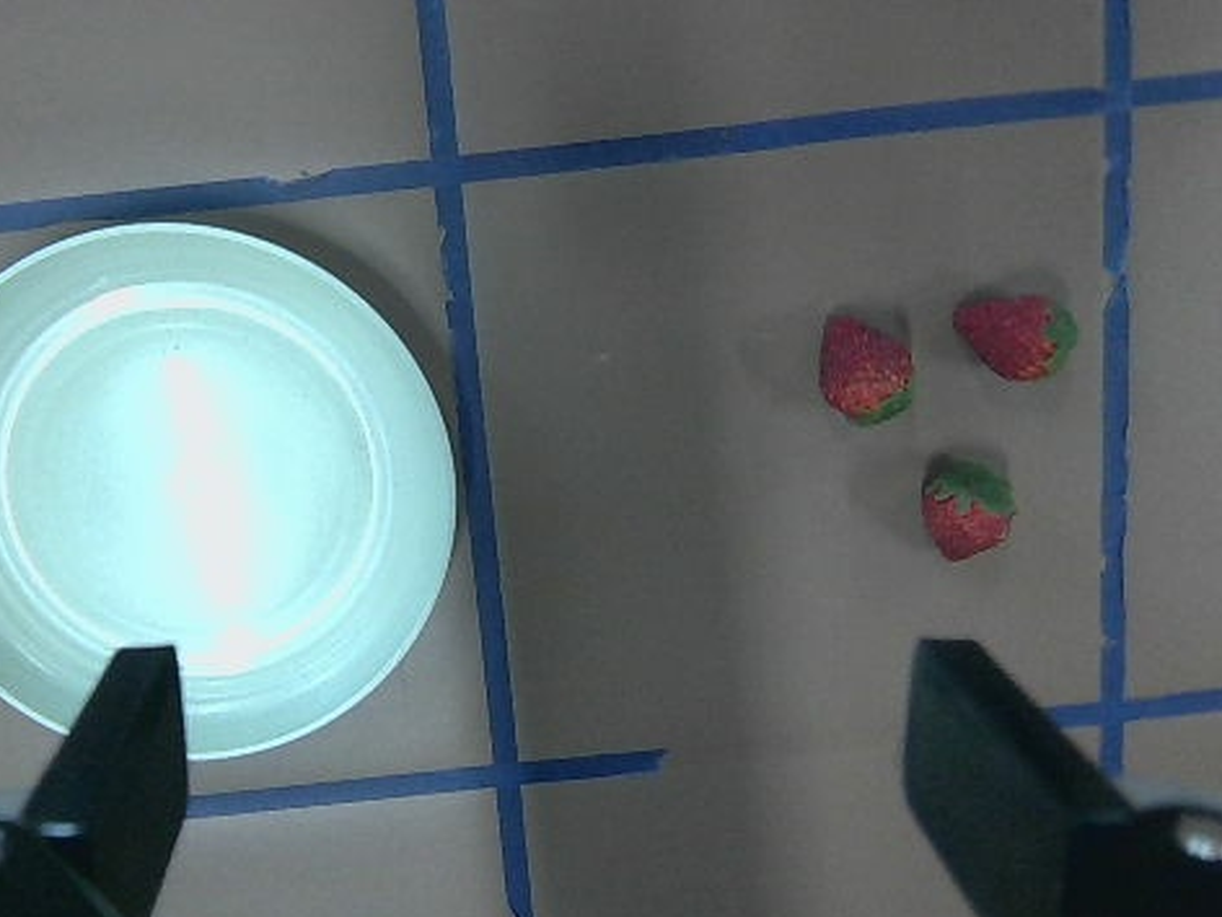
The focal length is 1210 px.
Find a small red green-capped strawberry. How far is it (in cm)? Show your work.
Position in the image: (1023, 338)
Edge pixels: (1014, 299), (1014, 379)
Span in pixels = 379 - 299 = 80 px
Real span ≈ 2.8 cm
Distance from the camera = focal length × real span / span in pixels = 1210 × 2.8 / 80 = 42.4 cm
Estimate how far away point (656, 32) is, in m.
0.421
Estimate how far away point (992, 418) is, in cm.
45.1
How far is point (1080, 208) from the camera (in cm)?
43.5
